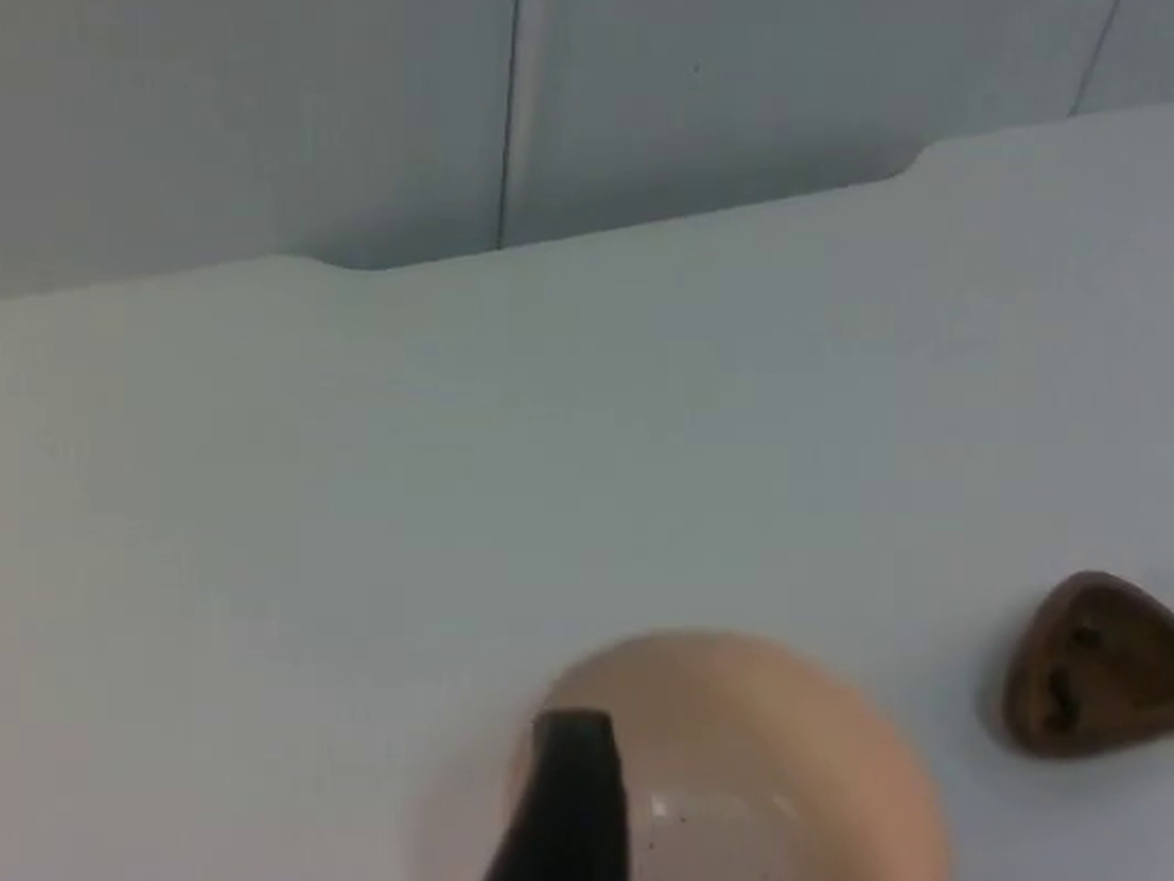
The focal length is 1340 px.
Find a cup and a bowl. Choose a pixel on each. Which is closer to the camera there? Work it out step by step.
Cup: pixel (1087, 663), depth ≈ 56.8 cm
Bowl: pixel (759, 739), depth ≈ 49.6 cm
Depths: 49.6 < 56.8
Closer to the camera: bowl
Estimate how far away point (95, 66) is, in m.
0.616
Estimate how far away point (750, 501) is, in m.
0.629
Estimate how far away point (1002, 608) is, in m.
0.592
